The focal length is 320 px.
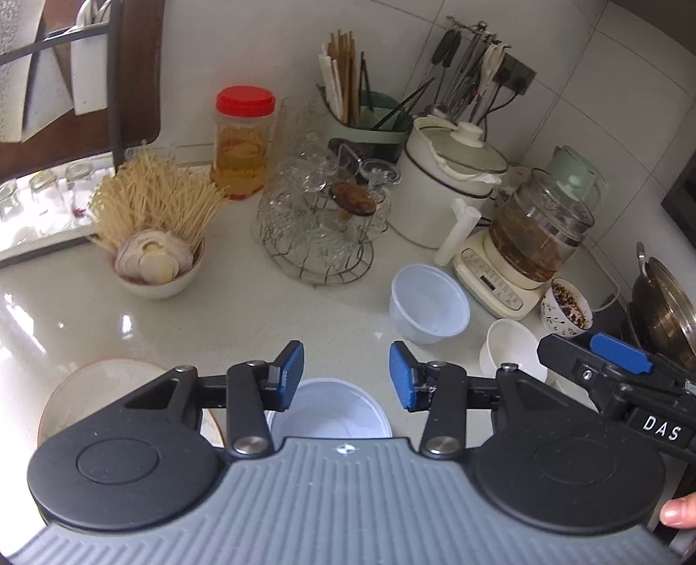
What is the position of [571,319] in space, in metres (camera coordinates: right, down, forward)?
(0.451, 0.094, 0.536)

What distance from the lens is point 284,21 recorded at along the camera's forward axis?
38.7cm

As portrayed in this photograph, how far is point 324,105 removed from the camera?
483 millimetres

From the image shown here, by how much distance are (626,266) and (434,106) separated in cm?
77.5

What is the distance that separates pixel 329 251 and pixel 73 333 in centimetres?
33.2

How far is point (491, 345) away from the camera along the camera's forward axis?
17.38 inches

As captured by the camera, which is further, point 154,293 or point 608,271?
point 608,271

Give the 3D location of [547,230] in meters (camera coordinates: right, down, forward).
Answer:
(0.319, -0.067, 0.444)

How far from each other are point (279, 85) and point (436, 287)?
16.45 inches

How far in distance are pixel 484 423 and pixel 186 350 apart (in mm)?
375

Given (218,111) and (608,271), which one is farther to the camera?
(608,271)

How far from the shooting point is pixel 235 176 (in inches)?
18.83

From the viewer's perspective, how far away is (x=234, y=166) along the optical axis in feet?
1.53

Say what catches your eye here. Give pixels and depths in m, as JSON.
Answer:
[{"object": "pale speckled countertop", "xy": [261, 322], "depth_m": 0.375}, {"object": "translucent white plastic bowl", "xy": [333, 411], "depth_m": 0.327}, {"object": "small white ceramic bowl", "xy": [507, 350], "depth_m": 0.452}]

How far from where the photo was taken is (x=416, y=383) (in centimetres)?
10.4

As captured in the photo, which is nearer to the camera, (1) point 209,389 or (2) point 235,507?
(2) point 235,507

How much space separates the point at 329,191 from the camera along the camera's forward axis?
35.1 cm

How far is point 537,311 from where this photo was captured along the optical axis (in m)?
0.55
